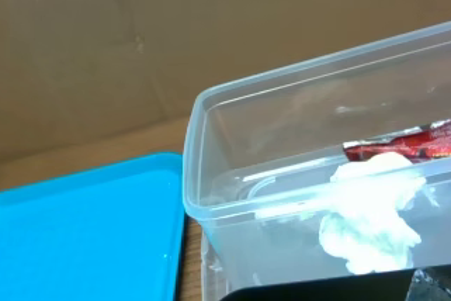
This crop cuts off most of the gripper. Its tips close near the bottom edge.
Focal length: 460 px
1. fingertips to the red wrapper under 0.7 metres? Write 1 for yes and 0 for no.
1
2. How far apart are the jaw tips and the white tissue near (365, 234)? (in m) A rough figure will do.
0.21
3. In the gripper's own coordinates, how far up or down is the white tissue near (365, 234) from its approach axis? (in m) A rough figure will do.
down 0.10
